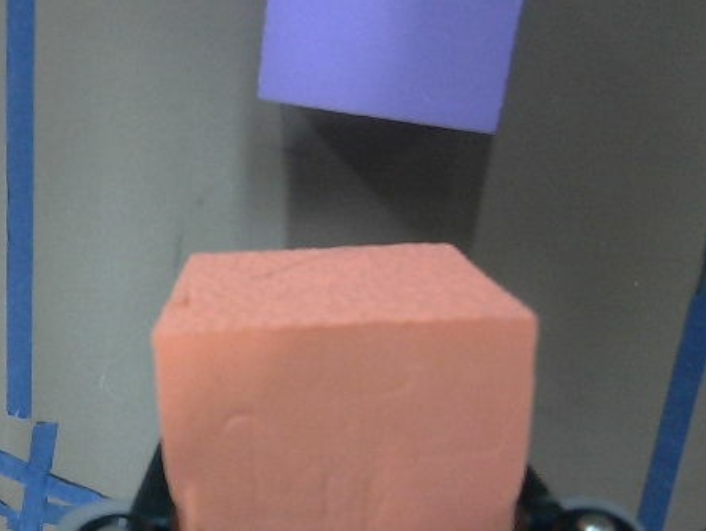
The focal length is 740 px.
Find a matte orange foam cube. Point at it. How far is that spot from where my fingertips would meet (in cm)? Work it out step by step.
Where the fingertips would meet: pixel (333, 455), depth ~ 15.9 cm
Matte orange foam cube: pixel (347, 387), depth ~ 11.3 cm
Forward = object depth - fingertip depth = 11.3 - 15.9 = -4.6 cm
Right of the fingertips ~ -0.1 cm
Down from the fingertips ~ -2.1 cm
Total distance = sqrt(forward**2 + right**2 + down**2) = sqrt((-4.6)**2 + (-0.1)**2 + (-2.1)**2) = 5.1 cm
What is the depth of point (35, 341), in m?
0.282
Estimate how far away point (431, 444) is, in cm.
11.6
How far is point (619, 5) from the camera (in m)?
0.226
